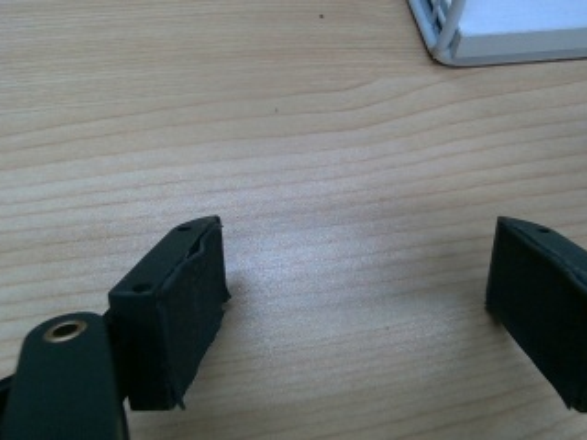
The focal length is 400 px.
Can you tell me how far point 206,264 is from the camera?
0.266 feet

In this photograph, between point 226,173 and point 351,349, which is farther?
point 226,173

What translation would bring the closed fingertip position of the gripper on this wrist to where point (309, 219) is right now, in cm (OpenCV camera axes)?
(-1.2, -0.8, 0.4)

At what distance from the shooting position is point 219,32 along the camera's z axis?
0.531 ft

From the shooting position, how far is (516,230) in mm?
81

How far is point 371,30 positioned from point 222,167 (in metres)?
0.086

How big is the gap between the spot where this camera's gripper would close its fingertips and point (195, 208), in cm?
4.8

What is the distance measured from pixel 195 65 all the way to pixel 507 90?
115mm

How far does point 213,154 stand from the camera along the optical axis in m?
0.131

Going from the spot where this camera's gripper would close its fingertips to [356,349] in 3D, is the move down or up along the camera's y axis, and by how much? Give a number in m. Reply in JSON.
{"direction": "down", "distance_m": 0.025}

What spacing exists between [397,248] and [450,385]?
37 millimetres

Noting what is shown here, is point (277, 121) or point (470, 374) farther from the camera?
point (277, 121)

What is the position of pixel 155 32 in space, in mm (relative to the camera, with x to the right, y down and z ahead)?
(-56, -76, 163)

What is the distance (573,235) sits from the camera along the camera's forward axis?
0.109m

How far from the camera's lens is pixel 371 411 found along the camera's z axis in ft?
0.298

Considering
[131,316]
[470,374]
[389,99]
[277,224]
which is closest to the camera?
[131,316]

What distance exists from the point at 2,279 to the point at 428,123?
136mm

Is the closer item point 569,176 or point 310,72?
point 569,176

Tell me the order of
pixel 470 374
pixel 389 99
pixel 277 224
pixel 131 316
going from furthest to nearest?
pixel 389 99 → pixel 277 224 → pixel 470 374 → pixel 131 316

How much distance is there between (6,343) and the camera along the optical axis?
10.4cm

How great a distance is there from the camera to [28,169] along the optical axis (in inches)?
5.18

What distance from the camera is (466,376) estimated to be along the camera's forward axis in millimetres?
93

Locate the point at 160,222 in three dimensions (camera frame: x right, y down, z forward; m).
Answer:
(-0.039, 0.001, 0.119)

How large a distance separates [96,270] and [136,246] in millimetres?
12

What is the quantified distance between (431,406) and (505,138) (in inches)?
3.47

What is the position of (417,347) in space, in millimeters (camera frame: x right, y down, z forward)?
(31, 32, 97)

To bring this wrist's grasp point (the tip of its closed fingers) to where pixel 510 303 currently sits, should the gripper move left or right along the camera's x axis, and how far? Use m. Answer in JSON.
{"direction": "right", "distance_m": 0.029}
